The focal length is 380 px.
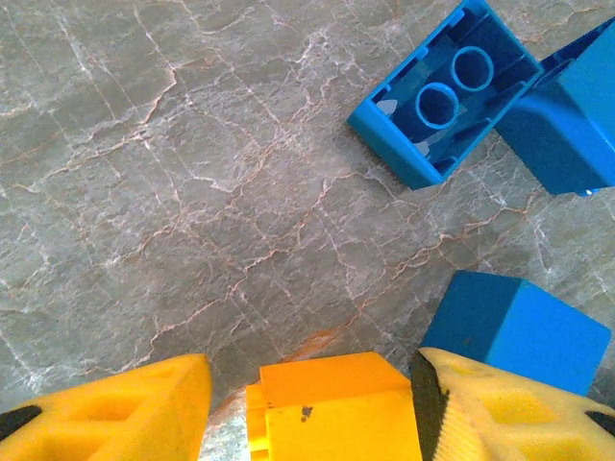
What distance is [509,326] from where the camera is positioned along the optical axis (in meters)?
0.097

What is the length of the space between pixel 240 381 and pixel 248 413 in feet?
0.073

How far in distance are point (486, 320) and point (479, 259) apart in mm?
33

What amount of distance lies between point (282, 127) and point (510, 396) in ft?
0.308

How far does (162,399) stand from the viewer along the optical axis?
0.224ft

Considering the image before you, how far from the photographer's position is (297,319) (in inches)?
4.75

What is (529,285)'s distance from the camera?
99 mm

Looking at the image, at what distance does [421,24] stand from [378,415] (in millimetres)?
125

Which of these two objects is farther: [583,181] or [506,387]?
[583,181]

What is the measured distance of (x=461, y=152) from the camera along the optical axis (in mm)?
106

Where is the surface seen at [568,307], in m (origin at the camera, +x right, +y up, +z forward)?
(0.071, -0.021, 0.101)

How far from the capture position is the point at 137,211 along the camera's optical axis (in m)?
0.114

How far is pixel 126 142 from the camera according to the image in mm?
114

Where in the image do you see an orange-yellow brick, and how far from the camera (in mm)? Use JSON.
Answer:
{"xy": [327, 403], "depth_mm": 90}

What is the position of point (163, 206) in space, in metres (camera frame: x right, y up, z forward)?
(-0.042, 0.007, 0.115)

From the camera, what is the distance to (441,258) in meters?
0.129

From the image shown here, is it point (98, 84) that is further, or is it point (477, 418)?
point (98, 84)

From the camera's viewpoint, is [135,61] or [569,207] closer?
[135,61]
